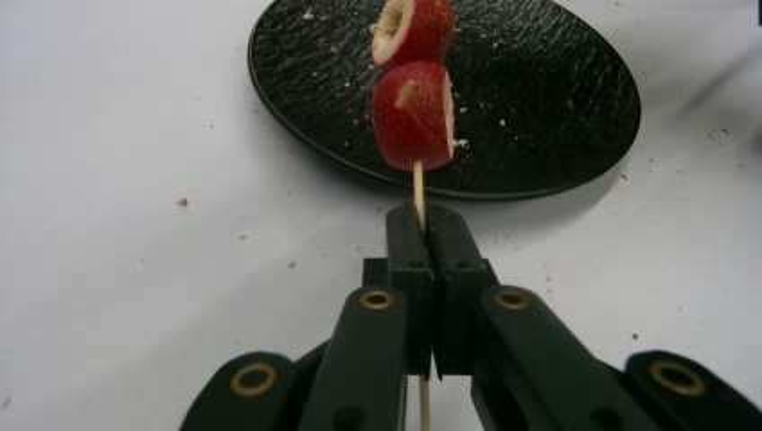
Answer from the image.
Can you estimate how wide the red fruit slice near (414, 119) actually is? [cm]
around 1.9 cm
Of the two, the red fruit slice near (414, 119) and the black round slate plate near (547, 90), which one is farther back?
the black round slate plate
